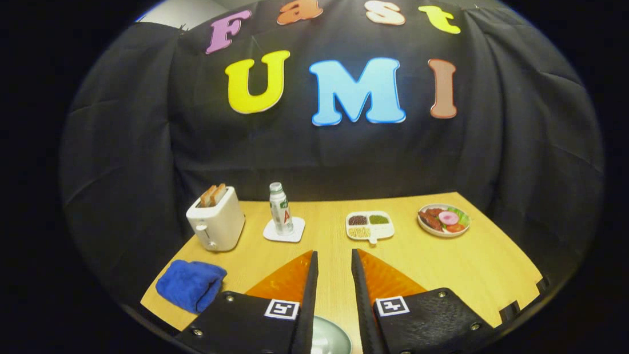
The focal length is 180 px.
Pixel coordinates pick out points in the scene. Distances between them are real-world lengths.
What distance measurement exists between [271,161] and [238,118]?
0.239 metres

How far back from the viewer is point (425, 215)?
52.7 centimetres

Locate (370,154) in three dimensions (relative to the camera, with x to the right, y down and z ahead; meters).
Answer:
(0.206, -0.095, 0.660)

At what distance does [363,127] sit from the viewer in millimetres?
624

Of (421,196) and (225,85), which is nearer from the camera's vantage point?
(225,85)

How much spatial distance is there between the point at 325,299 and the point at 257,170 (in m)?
0.572

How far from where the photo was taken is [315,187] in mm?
721

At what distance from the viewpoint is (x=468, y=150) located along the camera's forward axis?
0.607 m

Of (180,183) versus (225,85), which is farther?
(180,183)

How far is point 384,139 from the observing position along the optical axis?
2.085 feet

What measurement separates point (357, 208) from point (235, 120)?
61.0 cm

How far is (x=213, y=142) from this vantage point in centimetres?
67.6

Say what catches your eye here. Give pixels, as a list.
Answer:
- plate (329, 345)

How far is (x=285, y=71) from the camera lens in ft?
1.845

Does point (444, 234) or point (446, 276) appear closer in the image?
point (446, 276)

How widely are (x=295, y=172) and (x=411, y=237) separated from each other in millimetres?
486

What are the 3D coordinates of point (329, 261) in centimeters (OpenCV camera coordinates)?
(3.2, 24.8, 42.8)

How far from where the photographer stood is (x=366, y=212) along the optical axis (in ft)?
2.005
